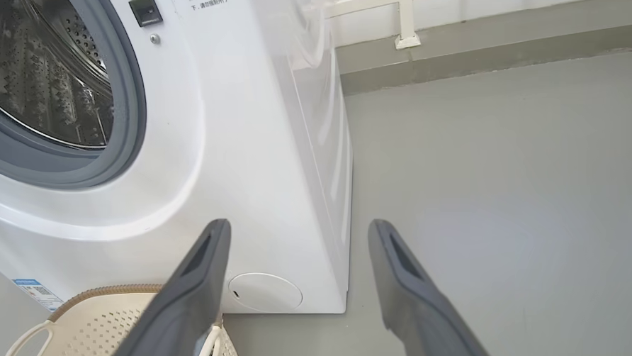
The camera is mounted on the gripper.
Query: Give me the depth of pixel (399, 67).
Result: About 933 millimetres.
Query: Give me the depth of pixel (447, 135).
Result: About 751 millimetres.
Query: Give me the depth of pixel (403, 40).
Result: About 988 millimetres.
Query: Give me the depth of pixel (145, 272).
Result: About 464 millimetres.
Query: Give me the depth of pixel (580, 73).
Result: About 810 millimetres.
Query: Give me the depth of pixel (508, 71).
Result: About 887 millimetres.
